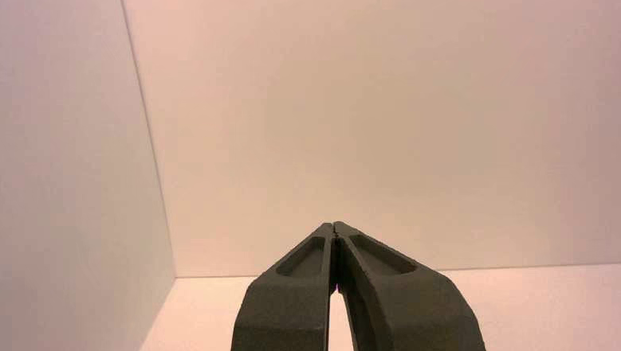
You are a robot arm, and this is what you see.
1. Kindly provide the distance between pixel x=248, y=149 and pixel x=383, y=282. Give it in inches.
21.5 inches
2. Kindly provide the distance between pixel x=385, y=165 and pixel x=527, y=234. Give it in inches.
12.9 inches
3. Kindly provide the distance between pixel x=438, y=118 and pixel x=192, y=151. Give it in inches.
17.0 inches
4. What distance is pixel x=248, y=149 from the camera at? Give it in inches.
24.0 inches
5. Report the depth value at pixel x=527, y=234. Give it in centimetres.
67.5 centimetres
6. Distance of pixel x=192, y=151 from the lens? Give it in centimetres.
61.3 centimetres
